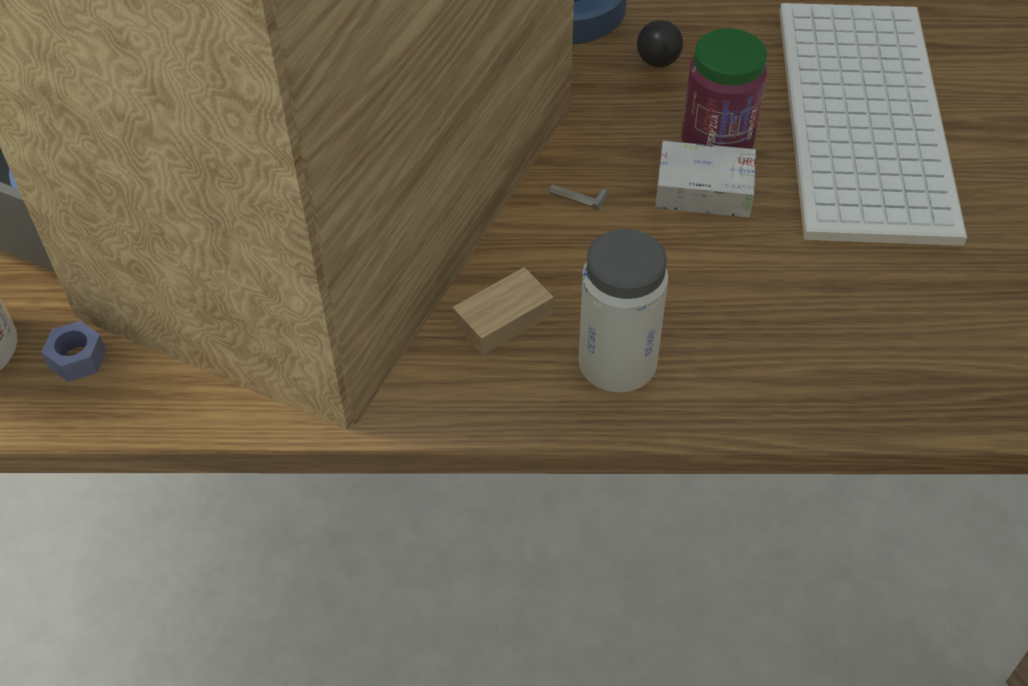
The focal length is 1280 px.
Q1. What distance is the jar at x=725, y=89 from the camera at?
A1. 1048 mm

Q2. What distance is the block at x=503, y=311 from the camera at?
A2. 988 mm

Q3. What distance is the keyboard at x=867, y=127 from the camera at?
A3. 1119 mm

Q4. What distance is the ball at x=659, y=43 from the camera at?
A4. 1165 mm

